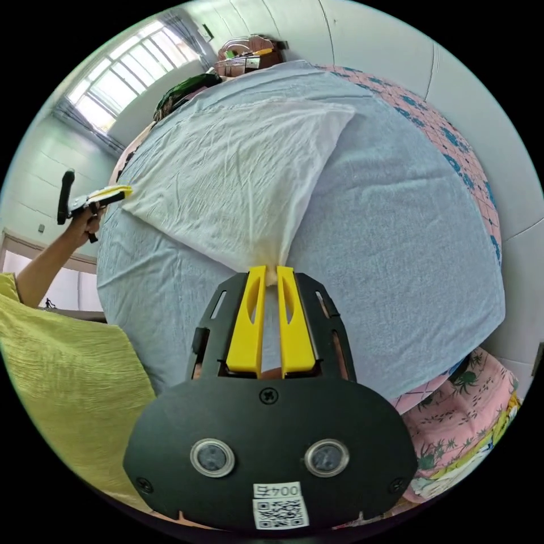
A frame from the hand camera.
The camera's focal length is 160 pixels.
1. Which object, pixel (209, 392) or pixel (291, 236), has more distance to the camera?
Probably pixel (291, 236).
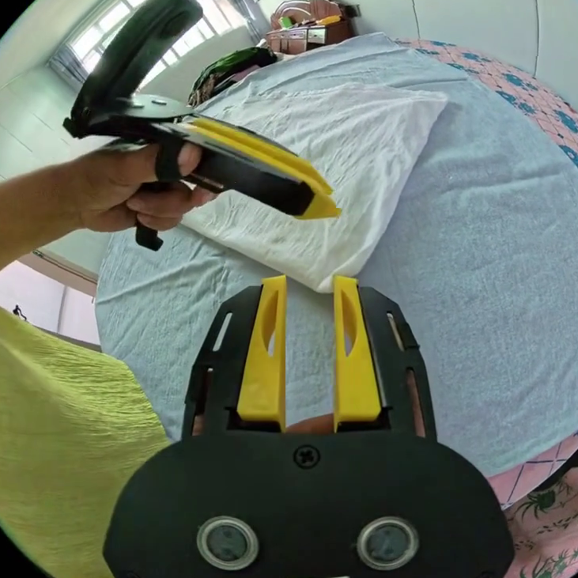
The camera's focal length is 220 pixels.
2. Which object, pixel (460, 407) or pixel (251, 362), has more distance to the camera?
Probably pixel (460, 407).
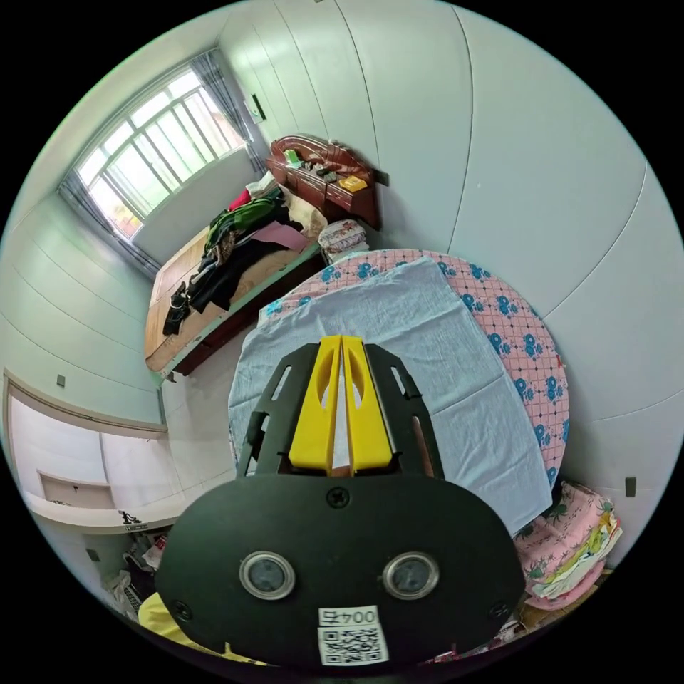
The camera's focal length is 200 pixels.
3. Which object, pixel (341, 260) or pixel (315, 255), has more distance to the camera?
Probably pixel (315, 255).
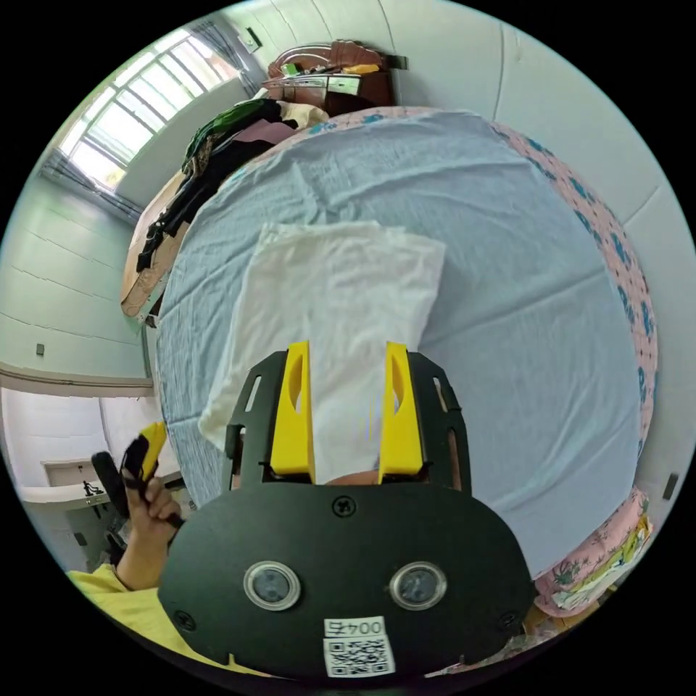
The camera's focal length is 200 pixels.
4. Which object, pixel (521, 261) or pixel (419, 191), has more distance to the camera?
Probably pixel (419, 191).
